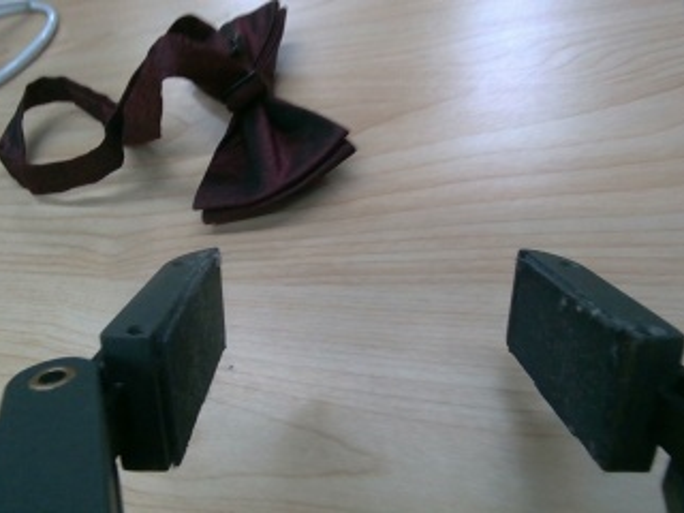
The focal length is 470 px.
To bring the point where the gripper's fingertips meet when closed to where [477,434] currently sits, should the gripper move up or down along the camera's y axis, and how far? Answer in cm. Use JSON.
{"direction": "down", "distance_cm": 3.5}

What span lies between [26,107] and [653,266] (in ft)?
0.935

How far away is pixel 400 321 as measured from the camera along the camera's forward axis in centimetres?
13.0

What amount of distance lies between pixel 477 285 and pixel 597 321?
5.9cm

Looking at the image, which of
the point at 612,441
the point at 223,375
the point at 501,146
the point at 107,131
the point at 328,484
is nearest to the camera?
the point at 612,441

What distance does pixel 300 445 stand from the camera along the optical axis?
0.381ft

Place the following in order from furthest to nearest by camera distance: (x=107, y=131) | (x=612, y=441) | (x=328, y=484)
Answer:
1. (x=107, y=131)
2. (x=328, y=484)
3. (x=612, y=441)

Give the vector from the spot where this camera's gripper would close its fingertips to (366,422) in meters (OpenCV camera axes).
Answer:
(0.000, 0.035, 0.004)

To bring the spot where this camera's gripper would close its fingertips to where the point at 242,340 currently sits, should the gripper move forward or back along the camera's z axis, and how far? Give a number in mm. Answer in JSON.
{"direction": "forward", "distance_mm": 24}

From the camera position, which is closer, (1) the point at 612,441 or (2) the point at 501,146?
(1) the point at 612,441

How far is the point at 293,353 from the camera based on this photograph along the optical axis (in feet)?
0.430

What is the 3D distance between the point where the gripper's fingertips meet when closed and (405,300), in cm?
2.5

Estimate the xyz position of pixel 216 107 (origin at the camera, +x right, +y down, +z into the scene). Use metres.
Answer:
(-0.057, -0.068, 0.211)

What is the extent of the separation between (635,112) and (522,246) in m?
0.067

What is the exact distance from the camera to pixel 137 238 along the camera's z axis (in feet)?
0.563

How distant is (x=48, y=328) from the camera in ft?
0.511

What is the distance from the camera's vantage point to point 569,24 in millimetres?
190

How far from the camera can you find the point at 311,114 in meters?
0.174

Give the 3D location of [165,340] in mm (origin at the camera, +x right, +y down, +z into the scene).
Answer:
(-26, 12, 68)

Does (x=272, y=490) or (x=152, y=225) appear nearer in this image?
(x=272, y=490)

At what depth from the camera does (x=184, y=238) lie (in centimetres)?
16.6

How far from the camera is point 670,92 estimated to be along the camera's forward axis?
0.157m

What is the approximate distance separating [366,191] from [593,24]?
11.8cm

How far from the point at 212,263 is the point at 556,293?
66 millimetres

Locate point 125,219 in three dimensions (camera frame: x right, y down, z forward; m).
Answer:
(-0.085, -0.015, 0.180)

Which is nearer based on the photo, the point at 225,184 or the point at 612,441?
the point at 612,441

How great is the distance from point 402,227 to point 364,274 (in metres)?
0.021
